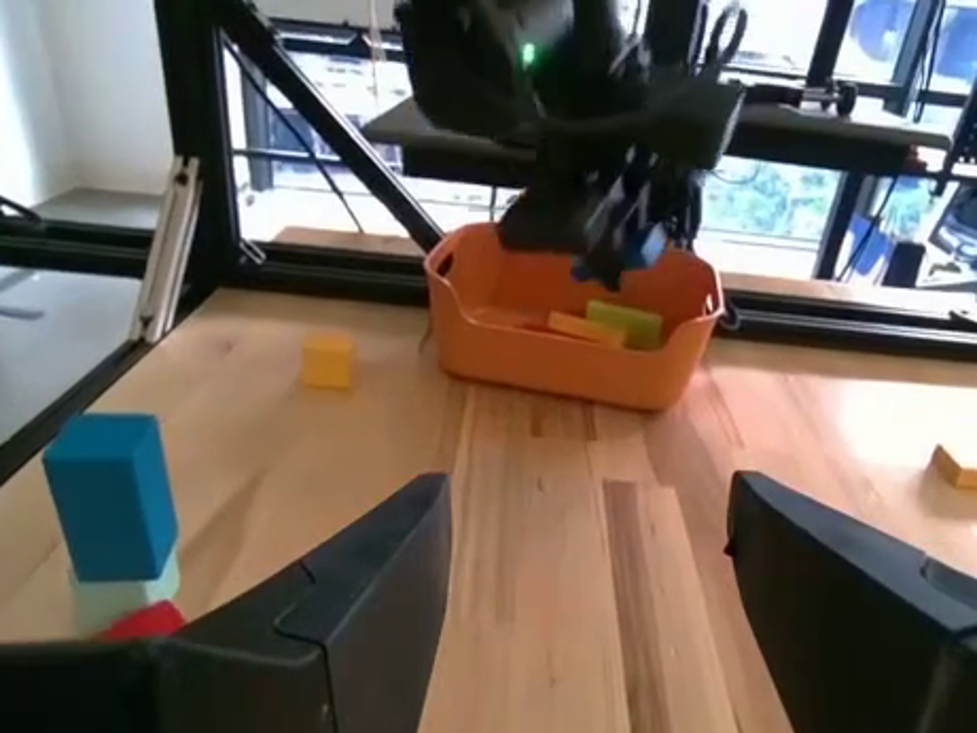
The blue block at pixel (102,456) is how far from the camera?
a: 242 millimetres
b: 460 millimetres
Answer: a
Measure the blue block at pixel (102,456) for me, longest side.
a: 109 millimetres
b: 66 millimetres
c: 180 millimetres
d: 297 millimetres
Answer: b
